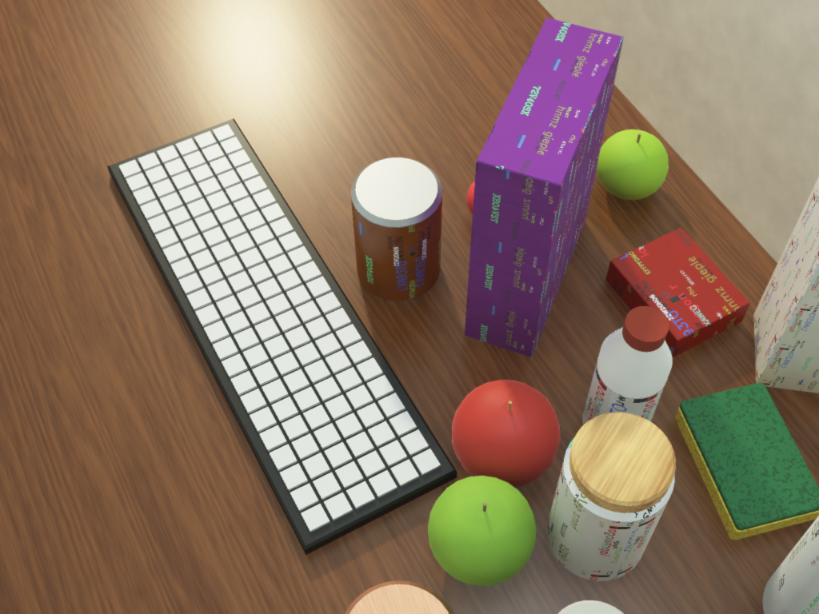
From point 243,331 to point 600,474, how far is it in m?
0.343

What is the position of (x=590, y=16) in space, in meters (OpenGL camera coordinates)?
(0.288, 0.462, -1.652)

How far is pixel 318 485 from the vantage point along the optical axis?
31.11 inches

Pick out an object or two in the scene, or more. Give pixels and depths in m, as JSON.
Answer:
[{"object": "box", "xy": [678, 289], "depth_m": 0.878}, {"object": "jar", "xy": [610, 495], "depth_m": 0.657}]

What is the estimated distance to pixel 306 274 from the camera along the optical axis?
90.4cm

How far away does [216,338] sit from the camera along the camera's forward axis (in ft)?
2.843

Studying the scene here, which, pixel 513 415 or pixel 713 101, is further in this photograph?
pixel 713 101

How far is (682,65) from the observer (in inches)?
58.31

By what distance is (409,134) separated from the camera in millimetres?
1021

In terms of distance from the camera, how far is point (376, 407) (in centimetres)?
82.8

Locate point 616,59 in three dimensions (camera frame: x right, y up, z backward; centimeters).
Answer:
(15.4, 18.5, -77.7)

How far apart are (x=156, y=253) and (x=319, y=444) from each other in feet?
0.798

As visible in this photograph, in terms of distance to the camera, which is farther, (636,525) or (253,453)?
(253,453)

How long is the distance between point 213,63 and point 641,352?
58.3cm

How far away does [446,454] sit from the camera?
0.823 metres

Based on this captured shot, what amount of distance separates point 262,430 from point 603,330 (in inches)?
11.80

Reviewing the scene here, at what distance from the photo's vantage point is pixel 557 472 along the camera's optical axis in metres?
0.813

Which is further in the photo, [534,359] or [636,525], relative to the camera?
[534,359]
